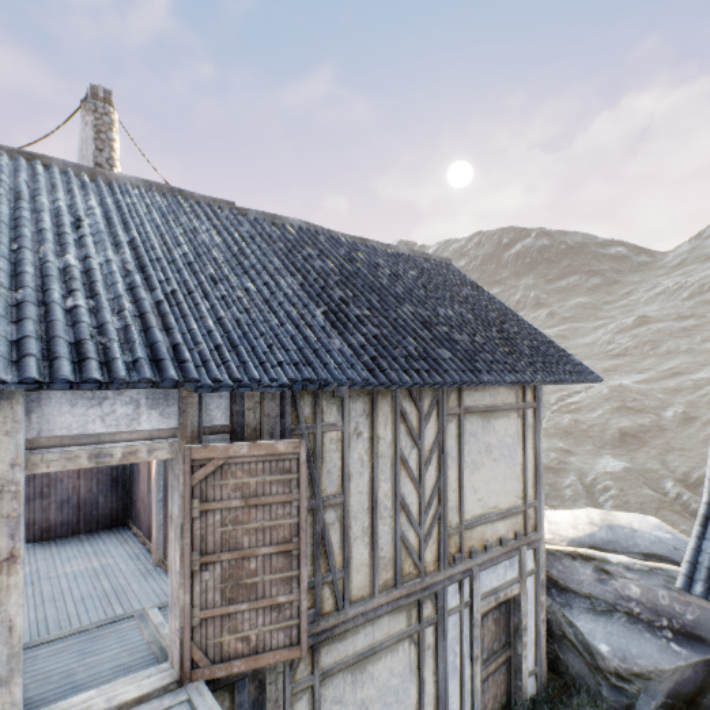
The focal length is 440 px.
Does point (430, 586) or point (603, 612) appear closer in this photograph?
point (430, 586)

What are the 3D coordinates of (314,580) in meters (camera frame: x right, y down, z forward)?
(-0.47, 2.60, 4.88)

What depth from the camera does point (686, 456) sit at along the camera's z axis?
3285 cm

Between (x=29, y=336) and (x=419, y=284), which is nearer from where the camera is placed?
(x=29, y=336)

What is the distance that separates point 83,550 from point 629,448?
3846 centimetres

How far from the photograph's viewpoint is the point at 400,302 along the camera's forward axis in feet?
23.9

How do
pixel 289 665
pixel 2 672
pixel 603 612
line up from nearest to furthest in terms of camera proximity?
1. pixel 2 672
2. pixel 289 665
3. pixel 603 612

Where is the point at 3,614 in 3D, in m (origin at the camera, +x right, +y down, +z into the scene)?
(-2.66, 1.96, 3.02)

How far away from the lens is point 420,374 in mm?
5428

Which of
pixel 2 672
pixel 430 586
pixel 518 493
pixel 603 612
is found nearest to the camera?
pixel 2 672

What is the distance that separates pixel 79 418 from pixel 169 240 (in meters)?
2.77

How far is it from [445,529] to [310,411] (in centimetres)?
298

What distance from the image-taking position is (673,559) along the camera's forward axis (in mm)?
8980

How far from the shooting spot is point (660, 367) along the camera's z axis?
1965 inches

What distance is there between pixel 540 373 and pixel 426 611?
4037 millimetres

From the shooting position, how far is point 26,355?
289 cm

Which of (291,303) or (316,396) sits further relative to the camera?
(291,303)

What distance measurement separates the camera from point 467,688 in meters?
6.61

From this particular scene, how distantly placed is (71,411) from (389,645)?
485 centimetres

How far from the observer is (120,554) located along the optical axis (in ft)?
22.6

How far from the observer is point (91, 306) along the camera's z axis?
3.74 meters

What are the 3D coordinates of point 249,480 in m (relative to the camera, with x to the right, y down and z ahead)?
(-1.04, 1.24, 4.14)

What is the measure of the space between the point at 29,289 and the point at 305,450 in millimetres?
2848
